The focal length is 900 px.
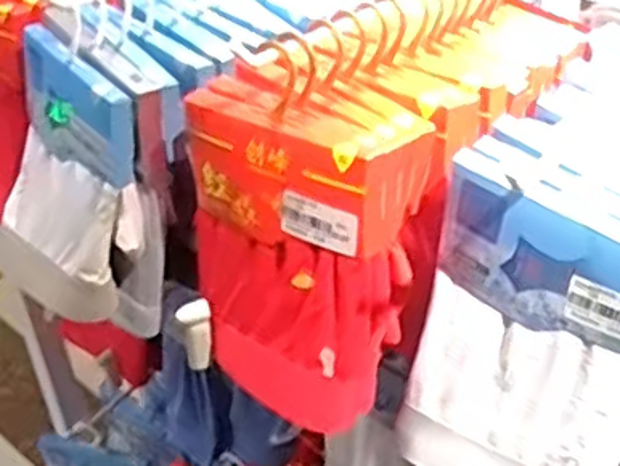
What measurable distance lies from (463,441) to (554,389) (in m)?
0.073

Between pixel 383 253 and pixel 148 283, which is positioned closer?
pixel 383 253

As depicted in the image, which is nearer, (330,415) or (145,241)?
(330,415)

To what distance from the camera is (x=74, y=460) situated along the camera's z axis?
3.443 feet

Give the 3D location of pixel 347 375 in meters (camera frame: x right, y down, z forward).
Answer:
(0.021, 0.077, 0.495)

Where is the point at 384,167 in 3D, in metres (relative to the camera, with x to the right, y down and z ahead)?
(0.037, -0.032, 0.442)

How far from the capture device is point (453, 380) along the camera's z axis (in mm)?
486

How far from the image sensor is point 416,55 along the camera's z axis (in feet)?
1.759

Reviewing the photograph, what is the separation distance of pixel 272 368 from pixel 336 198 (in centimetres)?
12.6

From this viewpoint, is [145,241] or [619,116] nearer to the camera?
[619,116]

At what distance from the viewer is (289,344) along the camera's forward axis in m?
0.500

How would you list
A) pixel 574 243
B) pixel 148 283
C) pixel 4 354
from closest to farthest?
pixel 574 243
pixel 148 283
pixel 4 354

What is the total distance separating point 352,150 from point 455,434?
0.176 m

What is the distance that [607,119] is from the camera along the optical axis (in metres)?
0.499

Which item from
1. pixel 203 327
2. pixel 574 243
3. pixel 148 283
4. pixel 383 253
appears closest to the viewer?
pixel 574 243

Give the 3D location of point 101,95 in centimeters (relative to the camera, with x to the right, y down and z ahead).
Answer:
(-12.1, -8.0, 52.3)

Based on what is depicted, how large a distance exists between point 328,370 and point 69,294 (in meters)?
0.220

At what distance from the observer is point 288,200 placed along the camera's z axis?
18.33 inches

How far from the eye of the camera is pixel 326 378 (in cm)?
49.2

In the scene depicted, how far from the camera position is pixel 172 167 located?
0.579 metres

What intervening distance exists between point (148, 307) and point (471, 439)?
0.850ft

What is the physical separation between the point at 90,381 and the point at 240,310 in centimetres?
59.8

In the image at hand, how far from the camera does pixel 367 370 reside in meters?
0.505
